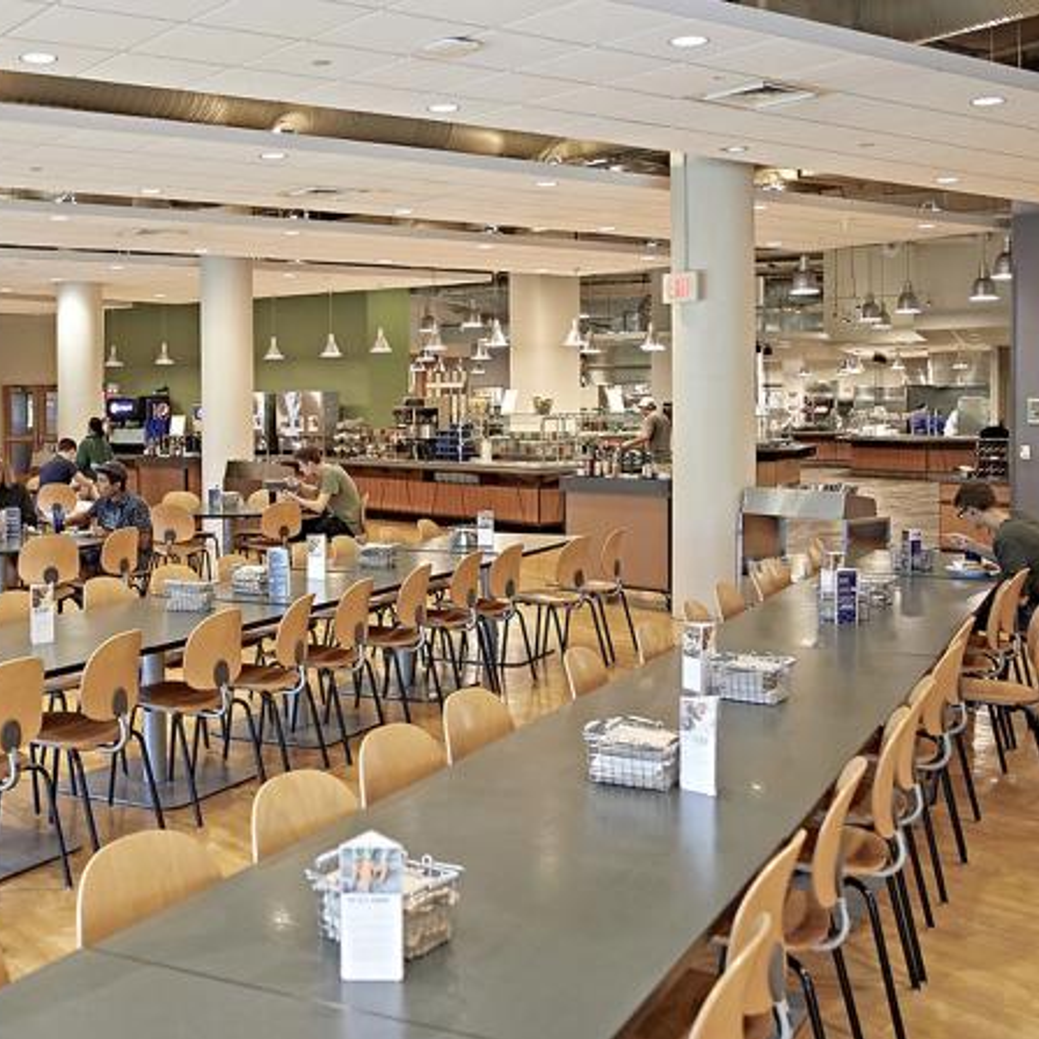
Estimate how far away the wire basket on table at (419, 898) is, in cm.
264.3
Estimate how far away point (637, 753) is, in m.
3.654
